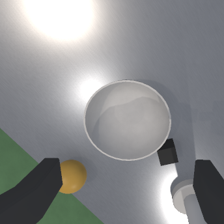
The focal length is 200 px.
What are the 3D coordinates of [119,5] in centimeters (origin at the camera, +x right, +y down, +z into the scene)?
(1.4, -17.8, 33.4)

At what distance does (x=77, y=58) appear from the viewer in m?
0.377

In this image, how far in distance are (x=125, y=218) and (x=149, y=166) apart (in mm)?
164

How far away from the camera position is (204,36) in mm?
328

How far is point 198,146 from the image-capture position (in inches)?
15.85

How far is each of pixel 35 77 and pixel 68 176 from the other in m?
0.197

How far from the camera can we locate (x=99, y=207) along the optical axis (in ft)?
1.625

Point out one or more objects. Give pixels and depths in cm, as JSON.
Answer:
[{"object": "ball", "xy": [72, 176], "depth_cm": 40.0}, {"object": "bowl", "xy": [127, 120], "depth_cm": 40.0}, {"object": "block", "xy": [167, 153], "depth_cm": 37.8}]

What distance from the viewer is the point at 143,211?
483 mm

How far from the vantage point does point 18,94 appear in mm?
418

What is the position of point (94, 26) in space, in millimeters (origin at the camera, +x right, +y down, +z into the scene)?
(-28, -148, 352)

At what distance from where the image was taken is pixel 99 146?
37.0cm

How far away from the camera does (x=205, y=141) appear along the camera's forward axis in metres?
0.396
